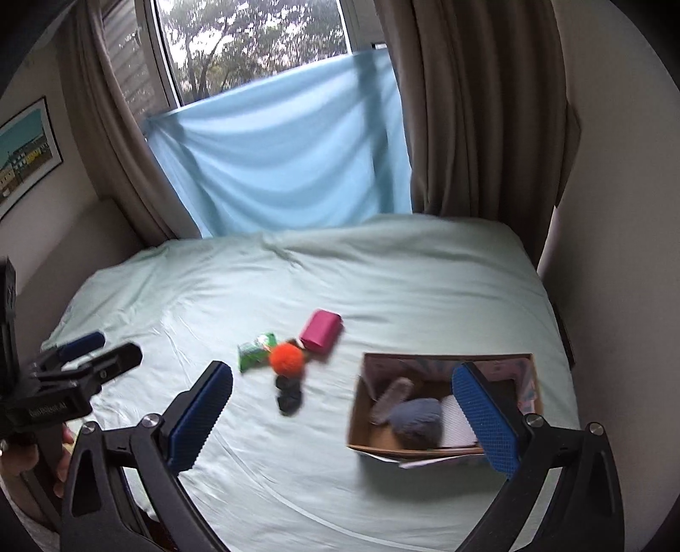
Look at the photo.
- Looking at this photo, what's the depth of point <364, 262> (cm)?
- Its depth is about 76.7 centimeters.
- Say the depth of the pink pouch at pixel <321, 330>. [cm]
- 59.0 centimeters.
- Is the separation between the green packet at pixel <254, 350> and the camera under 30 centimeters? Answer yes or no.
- No.
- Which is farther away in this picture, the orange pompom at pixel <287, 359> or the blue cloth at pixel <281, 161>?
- The blue cloth is further away.
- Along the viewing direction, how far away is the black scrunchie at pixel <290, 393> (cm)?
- 51.2 centimeters.
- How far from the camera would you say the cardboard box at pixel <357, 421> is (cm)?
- Maybe 39.1 centimeters.
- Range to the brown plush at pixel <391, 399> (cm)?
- Somewhere near 44.6 centimeters.
